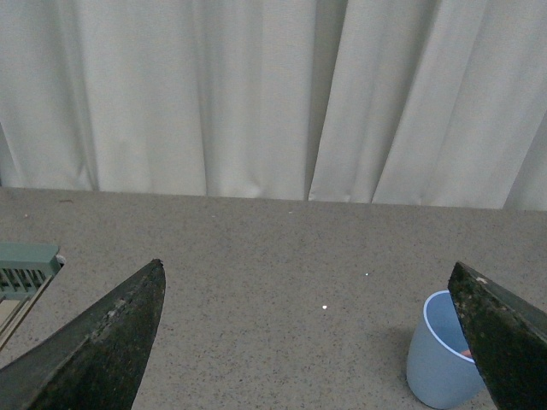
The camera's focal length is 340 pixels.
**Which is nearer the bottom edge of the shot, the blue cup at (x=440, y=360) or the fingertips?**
the blue cup at (x=440, y=360)

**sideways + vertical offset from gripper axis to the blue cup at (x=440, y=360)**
5.5 in right, then 7.8 in down

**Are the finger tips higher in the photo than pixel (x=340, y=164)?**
nope

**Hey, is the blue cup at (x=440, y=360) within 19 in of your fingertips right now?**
yep

